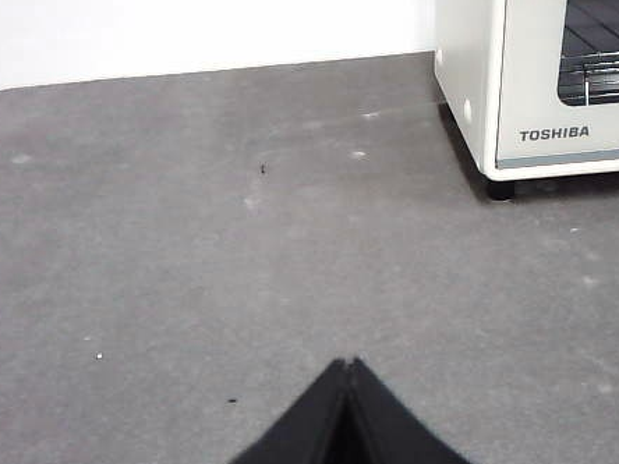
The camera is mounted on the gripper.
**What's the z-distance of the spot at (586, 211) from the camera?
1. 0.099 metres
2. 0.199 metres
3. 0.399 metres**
3

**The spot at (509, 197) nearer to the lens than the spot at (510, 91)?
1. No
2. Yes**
1

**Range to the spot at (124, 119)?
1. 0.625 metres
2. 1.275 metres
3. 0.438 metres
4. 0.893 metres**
1

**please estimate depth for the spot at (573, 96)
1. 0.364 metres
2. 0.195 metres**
1

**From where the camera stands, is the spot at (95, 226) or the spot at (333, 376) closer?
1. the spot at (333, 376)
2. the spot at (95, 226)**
1

